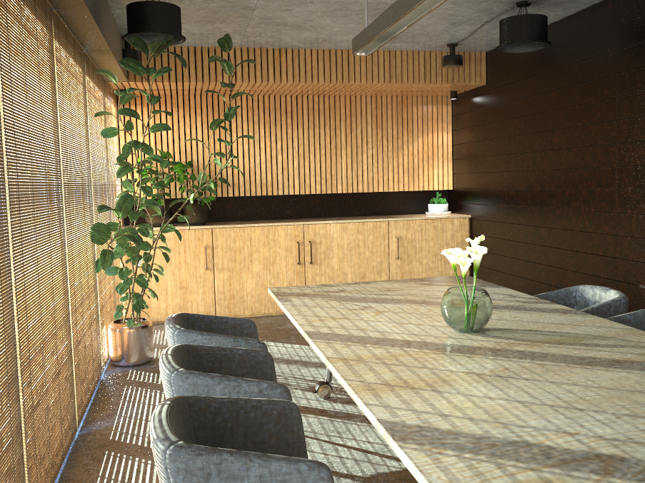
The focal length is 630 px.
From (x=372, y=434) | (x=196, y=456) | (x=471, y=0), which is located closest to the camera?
(x=196, y=456)

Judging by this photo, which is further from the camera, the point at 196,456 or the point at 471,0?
the point at 471,0

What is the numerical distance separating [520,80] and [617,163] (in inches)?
82.7

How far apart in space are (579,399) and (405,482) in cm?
164

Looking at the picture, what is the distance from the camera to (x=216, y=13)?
6.24 meters

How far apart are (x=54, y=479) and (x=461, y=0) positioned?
5207mm

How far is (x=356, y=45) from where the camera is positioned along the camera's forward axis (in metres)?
5.28

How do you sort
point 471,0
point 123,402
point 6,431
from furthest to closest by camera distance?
point 471,0 → point 123,402 → point 6,431

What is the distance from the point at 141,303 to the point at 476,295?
397 centimetres

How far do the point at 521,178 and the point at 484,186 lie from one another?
1.00 metres

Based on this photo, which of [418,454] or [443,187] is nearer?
[418,454]

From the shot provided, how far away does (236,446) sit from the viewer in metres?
2.76

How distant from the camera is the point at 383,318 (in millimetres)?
4042

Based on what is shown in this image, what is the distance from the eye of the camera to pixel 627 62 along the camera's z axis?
5805 mm

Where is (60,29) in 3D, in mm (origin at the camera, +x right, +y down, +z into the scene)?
(-1952, -1580, 4712)

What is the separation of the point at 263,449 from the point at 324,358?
588 mm

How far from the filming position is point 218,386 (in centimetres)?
305

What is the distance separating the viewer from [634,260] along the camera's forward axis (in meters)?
5.85

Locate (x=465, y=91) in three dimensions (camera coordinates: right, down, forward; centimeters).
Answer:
(208, -218, 916)

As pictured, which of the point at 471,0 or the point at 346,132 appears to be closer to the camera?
the point at 471,0

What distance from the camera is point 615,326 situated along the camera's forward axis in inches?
144

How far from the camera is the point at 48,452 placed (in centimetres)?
373

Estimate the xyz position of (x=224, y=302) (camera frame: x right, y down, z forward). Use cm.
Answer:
(-132, 82, 854)
